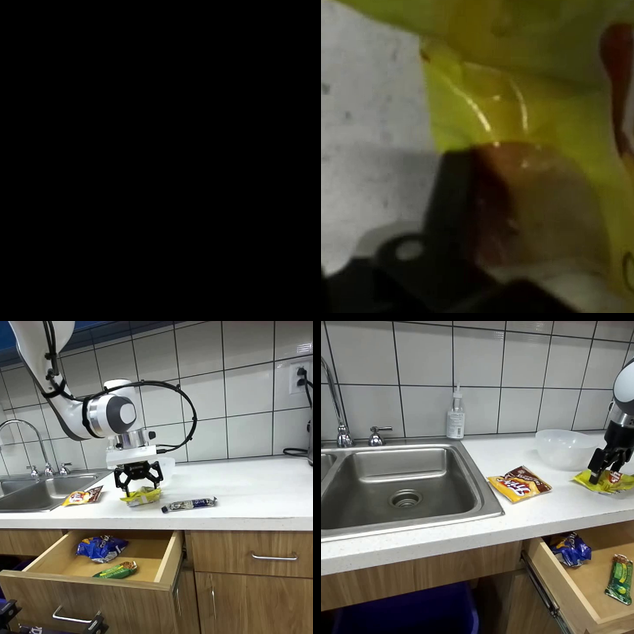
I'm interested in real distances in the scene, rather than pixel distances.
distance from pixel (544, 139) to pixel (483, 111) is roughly 1.4cm
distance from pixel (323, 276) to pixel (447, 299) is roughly 2.2cm
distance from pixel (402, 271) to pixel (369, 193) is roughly 8.0cm
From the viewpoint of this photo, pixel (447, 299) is 10.4cm away.
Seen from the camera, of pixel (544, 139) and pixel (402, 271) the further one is pixel (544, 139).
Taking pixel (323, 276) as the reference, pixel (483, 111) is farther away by 3.4cm.
